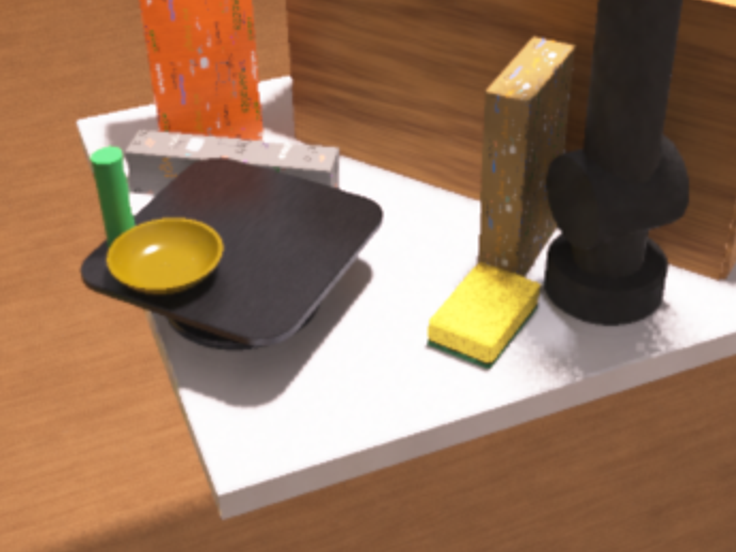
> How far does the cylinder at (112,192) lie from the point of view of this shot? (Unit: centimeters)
About 83.1 cm from the camera.
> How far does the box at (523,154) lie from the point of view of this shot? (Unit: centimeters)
About 83.3 cm from the camera.
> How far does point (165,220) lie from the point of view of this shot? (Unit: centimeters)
About 86.6 cm from the camera.
